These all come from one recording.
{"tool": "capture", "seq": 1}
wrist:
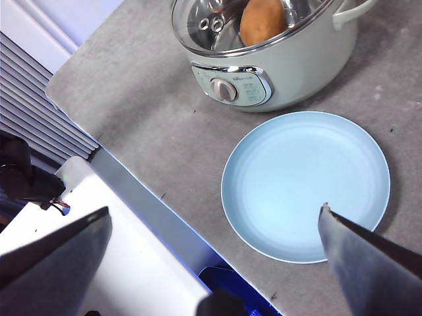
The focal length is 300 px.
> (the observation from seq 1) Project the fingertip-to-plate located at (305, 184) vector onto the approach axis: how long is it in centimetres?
22.5 centimeters
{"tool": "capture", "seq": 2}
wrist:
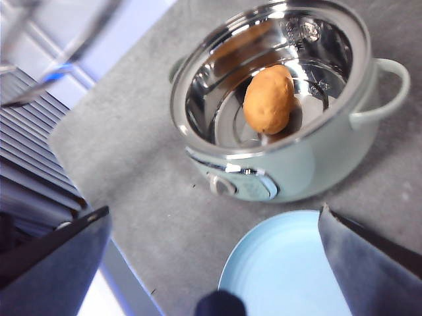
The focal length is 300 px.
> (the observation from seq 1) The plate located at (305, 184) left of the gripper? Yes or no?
No
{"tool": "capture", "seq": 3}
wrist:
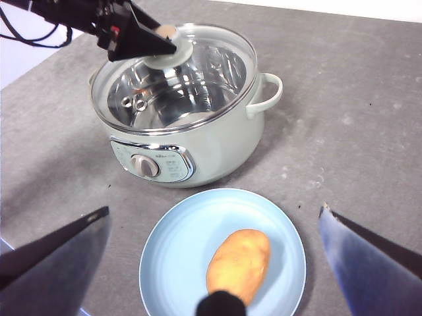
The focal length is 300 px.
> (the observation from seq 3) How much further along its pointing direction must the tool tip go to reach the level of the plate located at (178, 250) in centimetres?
20.7 centimeters
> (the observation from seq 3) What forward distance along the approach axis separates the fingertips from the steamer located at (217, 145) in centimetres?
24.9 centimeters
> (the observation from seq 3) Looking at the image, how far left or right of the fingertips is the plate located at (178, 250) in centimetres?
5.0 centimeters to the left
